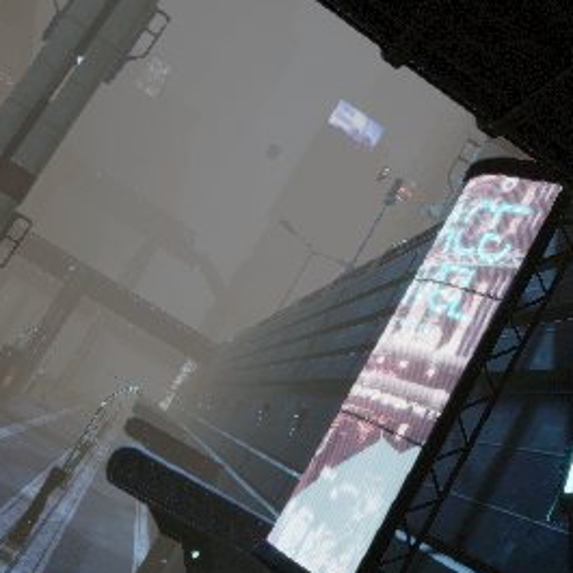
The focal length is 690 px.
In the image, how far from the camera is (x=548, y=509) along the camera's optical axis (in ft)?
21.7

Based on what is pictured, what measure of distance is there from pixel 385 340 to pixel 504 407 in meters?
5.97

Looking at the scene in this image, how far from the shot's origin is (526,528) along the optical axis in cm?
673

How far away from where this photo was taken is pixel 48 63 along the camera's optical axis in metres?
25.1

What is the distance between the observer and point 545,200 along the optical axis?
10978 millimetres

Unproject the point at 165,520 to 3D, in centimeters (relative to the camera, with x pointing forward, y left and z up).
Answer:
(1154, 205, -404)

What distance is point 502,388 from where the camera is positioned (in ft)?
27.8

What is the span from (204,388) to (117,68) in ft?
101

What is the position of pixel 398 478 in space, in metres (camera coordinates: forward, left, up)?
(10.26, -1.74, -2.97)

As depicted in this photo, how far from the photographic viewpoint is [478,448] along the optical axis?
860 cm

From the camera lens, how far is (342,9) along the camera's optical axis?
24.2 feet

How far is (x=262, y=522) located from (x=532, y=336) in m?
5.81

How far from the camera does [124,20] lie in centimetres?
2578

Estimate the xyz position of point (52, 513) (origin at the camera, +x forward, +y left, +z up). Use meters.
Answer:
(26.21, 8.98, -8.87)

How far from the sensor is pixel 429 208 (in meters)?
47.1
